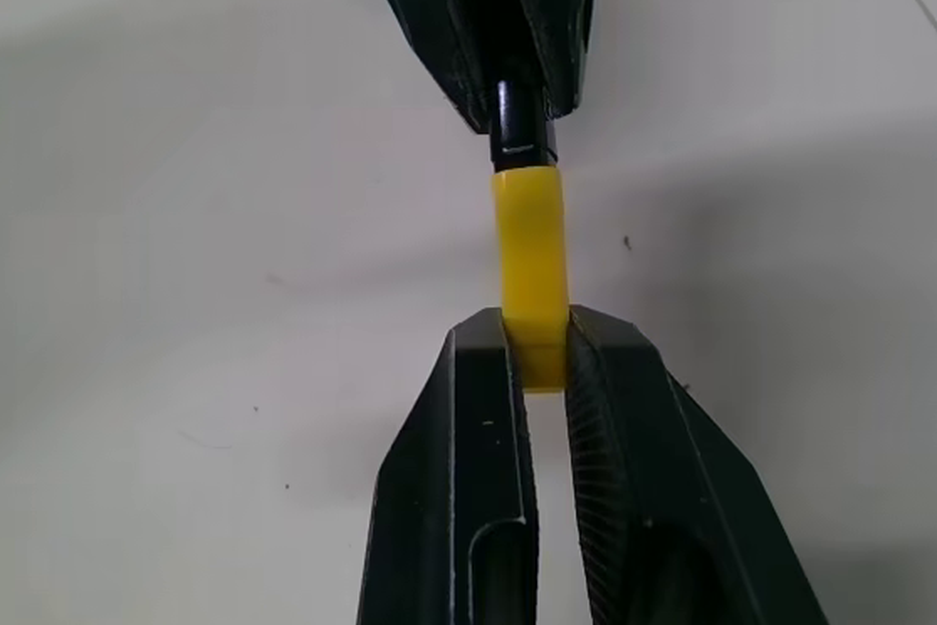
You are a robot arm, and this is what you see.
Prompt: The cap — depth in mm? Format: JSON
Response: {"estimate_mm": 93}

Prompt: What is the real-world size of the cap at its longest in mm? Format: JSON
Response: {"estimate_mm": 32}

